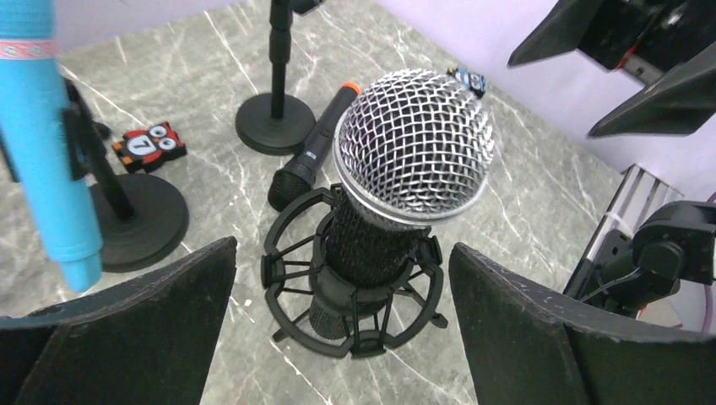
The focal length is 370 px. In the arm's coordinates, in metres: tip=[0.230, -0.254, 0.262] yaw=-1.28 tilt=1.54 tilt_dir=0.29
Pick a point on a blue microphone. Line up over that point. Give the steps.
Blue microphone: at (46, 143)
Spot straight below the gripper: (342, 247)
Gap right in the picture ≈ -0.166 m
Gap up in the picture ≈ 0.075 m
Picture right, in the arm's axes = (cos(yaw), sin(yaw)) = (cos(-1.28), sin(-1.28)) = (0.287, -0.958)
Picture up, in the arm's axes = (-sin(yaw), cos(yaw)) = (0.958, 0.287)
Move = gap right * picture right + gap up * picture up = -0.166 * (0.287, -0.958) + 0.075 * (0.958, 0.287) = (0.024, 0.181) m
Goal = tip + move = (0.230, -0.254) + (0.024, 0.181) = (0.254, -0.073) m
Length of the move = sqrt(0.024^2 + 0.181^2) = 0.183 m
Lined up before the move (within 0.02 m)? 0.183 >= 0.02, so no
